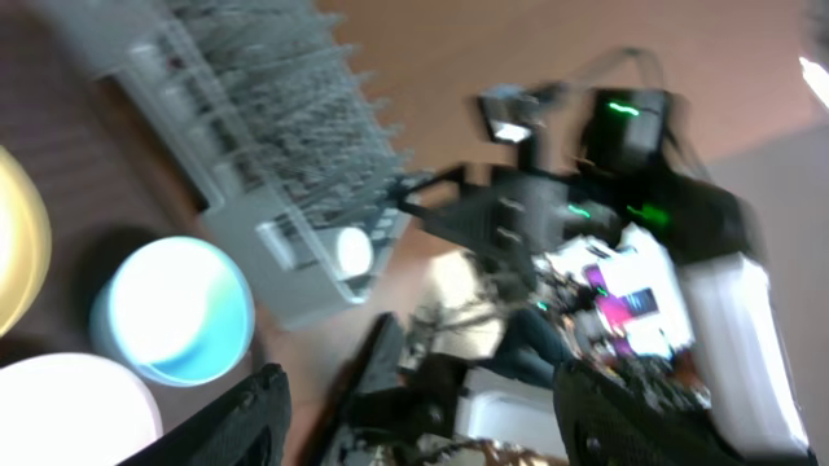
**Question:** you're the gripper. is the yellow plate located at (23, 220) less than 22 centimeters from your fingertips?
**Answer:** no

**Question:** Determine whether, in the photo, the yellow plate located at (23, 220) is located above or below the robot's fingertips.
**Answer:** above

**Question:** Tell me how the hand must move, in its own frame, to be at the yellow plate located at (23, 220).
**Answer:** left 26.7 centimeters, down 4.4 centimeters, forward 18.6 centimeters

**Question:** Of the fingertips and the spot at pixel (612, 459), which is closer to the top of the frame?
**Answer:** the fingertips

